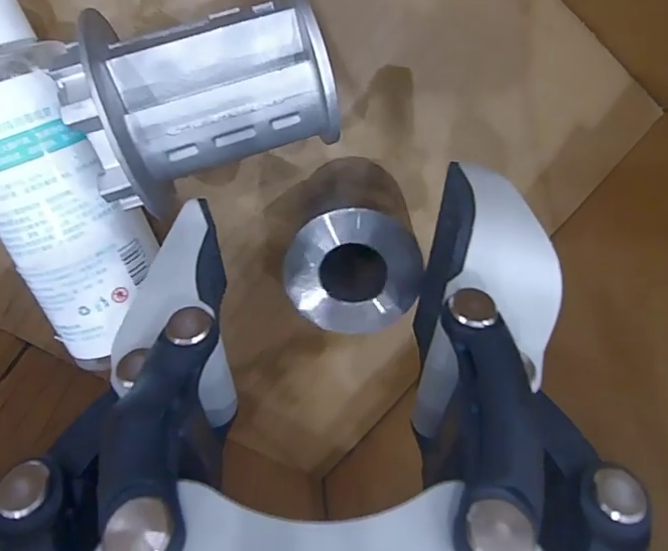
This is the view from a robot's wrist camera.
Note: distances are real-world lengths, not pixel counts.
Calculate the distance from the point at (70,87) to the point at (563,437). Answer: Best guess: 13.6 centimeters.
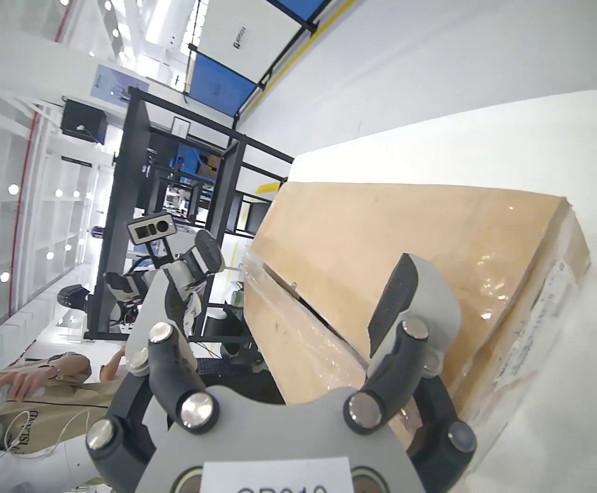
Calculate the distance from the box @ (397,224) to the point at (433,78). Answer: Best guess: 133.2 centimeters.
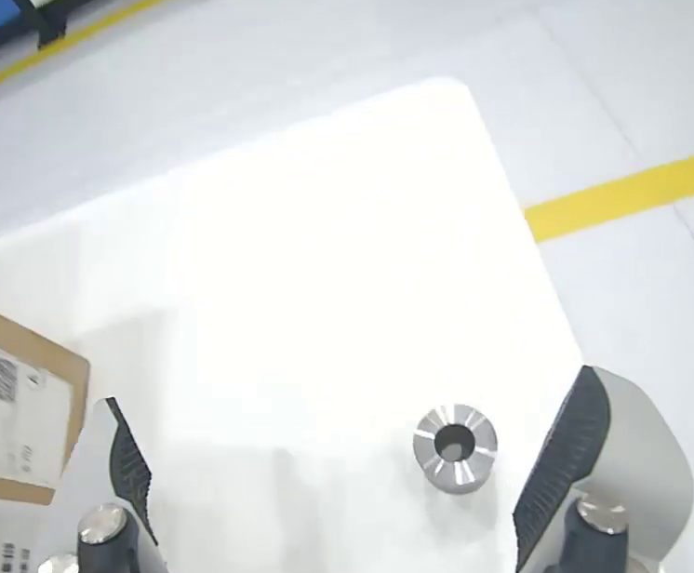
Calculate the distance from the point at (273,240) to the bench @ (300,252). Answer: Best guess: 2.7 centimeters.
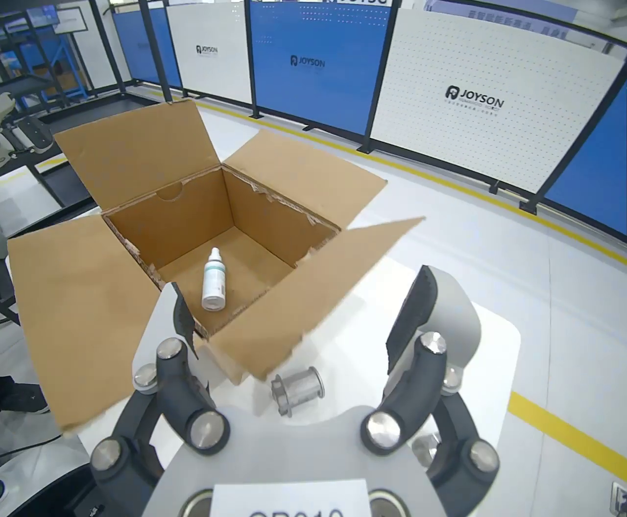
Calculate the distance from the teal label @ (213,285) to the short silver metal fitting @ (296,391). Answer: Best guess: 21.4 centimeters.
